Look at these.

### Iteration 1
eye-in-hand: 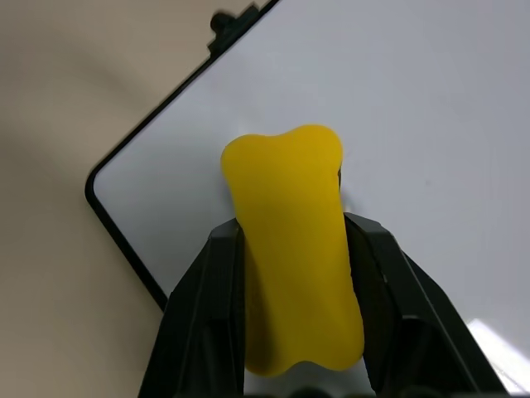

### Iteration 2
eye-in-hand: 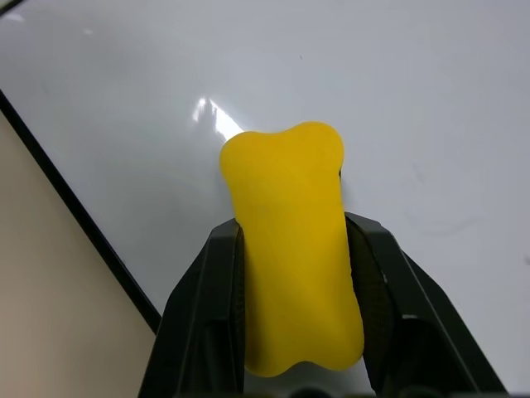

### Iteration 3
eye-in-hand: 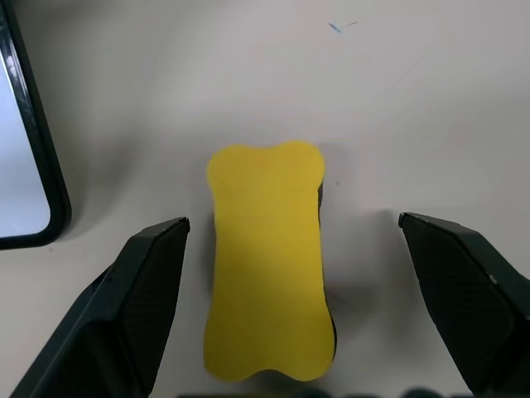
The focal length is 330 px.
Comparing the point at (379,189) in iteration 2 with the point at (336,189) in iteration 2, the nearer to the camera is the point at (336,189) in iteration 2.
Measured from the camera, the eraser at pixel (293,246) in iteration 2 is 8cm away.
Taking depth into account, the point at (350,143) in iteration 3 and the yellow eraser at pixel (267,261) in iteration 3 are 5cm apart.
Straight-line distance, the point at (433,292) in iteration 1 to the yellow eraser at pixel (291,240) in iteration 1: 3cm.
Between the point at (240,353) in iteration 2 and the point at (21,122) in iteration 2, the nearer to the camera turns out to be the point at (240,353) in iteration 2.
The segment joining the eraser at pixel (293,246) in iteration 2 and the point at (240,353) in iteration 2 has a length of 3cm.
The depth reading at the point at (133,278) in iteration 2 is 10cm.
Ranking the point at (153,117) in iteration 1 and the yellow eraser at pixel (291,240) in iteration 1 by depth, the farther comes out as the point at (153,117) in iteration 1.
